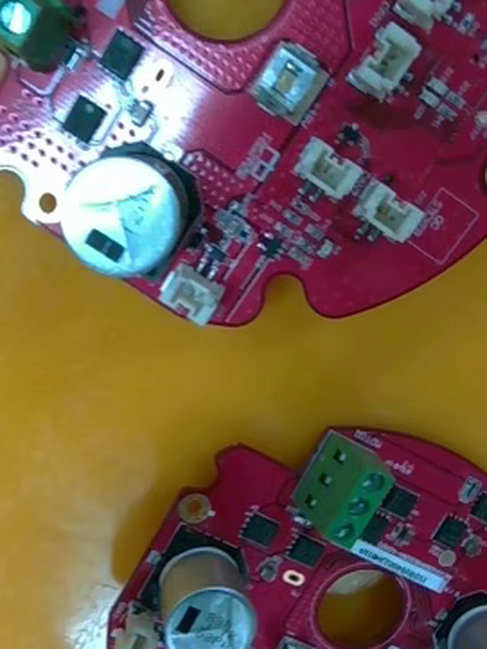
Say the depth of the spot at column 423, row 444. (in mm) About 136 millimeters.
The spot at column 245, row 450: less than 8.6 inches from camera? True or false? true
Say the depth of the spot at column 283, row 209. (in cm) Somewhere near 11 centimeters.
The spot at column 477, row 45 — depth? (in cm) It's about 10 centimeters away.
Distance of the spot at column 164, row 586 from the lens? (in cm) Roughly 13 centimeters.
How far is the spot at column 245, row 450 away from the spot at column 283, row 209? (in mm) About 47 millimeters.
